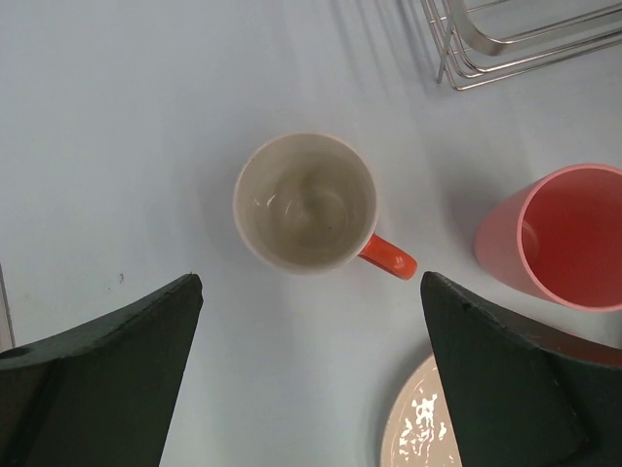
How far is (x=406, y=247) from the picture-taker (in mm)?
304

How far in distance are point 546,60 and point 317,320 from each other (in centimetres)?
28.0

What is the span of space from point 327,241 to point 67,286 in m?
0.22

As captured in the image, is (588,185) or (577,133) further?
(577,133)

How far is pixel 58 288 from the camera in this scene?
32.3 centimetres

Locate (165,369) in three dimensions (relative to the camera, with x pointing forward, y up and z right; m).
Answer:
(0.114, -0.041, -0.044)

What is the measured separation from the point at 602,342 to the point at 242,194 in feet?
0.96

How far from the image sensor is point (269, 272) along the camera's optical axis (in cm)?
31.1

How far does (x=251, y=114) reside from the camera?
32.2 cm

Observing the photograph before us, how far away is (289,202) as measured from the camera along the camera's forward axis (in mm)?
304

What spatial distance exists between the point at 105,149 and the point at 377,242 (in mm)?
254

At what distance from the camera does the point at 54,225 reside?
0.33 meters

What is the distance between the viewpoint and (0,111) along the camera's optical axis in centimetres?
33.8

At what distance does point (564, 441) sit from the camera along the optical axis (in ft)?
0.22

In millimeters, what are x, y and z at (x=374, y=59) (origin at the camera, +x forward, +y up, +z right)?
(317, 145, 53)

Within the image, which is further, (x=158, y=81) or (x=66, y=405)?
(x=158, y=81)

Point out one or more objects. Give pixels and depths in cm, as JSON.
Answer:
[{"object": "pink cup", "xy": [569, 235], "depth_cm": 26.0}]

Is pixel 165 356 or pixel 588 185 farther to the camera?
pixel 588 185
